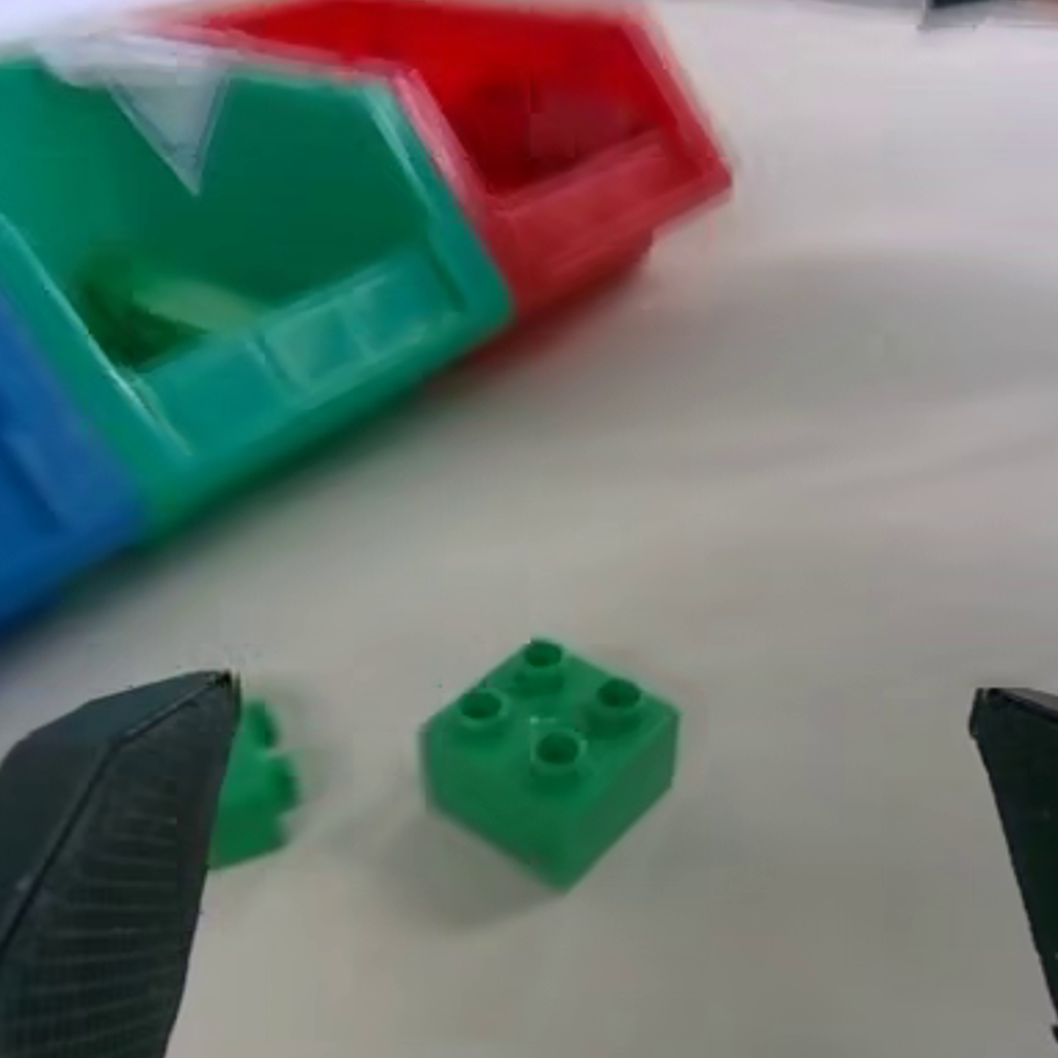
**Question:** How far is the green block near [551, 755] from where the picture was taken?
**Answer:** approximately 17.8 cm

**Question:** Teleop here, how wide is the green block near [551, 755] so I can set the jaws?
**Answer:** approximately 3.6 cm

